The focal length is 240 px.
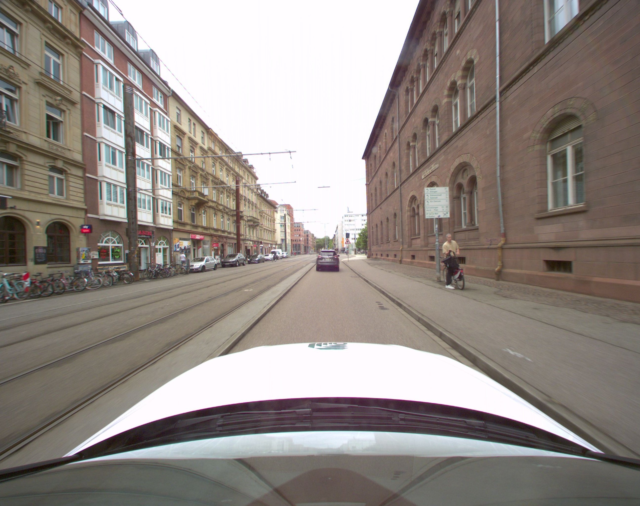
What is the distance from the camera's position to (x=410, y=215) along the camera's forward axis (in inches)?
805

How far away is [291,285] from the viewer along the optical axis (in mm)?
9952

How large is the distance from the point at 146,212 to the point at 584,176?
27.1 m

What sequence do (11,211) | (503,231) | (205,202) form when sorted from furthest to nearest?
(205,202) > (11,211) > (503,231)

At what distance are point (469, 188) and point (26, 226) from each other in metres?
24.0

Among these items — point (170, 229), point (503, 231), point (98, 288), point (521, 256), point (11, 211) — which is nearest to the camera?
point (521, 256)

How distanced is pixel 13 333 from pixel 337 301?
658 cm

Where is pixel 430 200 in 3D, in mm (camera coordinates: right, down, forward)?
(4376, -2061, 9877)

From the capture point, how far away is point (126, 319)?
5.05 meters

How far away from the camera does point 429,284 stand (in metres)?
8.93

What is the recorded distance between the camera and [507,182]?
914cm

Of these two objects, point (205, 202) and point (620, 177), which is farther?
point (205, 202)

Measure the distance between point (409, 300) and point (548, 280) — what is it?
4.63 meters

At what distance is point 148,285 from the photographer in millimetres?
11148

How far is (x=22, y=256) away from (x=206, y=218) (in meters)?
19.8

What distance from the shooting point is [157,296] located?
7.89 m

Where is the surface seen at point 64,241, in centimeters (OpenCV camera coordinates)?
(-1667, -64, 1532)

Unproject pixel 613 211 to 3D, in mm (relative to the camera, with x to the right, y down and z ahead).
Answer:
(6977, -957, 5779)

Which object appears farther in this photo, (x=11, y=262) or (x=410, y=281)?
(x=11, y=262)

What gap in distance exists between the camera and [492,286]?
771cm

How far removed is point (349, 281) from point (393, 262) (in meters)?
13.0

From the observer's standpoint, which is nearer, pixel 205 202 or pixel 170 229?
pixel 170 229

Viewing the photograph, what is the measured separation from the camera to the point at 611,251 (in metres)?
5.75
